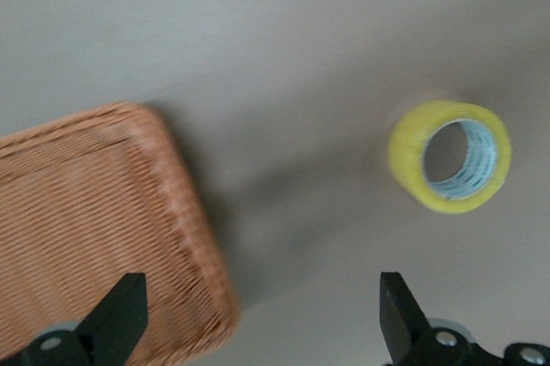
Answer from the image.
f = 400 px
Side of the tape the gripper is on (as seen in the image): left
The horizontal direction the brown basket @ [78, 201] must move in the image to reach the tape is right.
